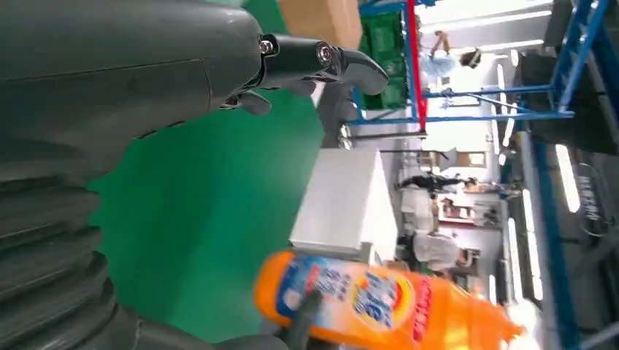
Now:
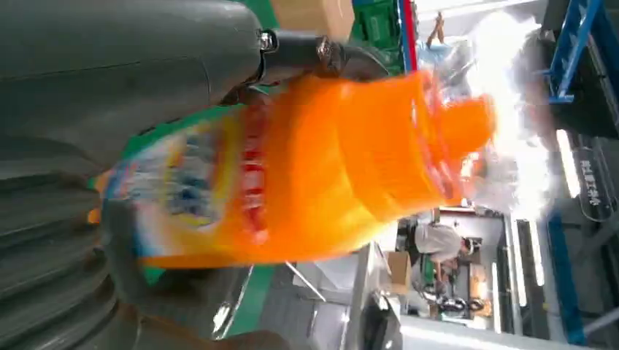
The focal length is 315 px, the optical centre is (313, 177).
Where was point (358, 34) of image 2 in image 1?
[364, 46]
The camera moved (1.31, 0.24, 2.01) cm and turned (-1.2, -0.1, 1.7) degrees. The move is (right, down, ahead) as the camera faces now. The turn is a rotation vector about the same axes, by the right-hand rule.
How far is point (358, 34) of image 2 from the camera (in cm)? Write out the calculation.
Same point in image 1: (364, 46)
Lens distortion: small
Without the rotation = (364, 46) rotated by (1.2, 0.1, -1.7) degrees = (361, 37)
Parallax in x = 361 - 358 = 3 px, too small to triangulate
Depth by eye ≈ 256.3 cm
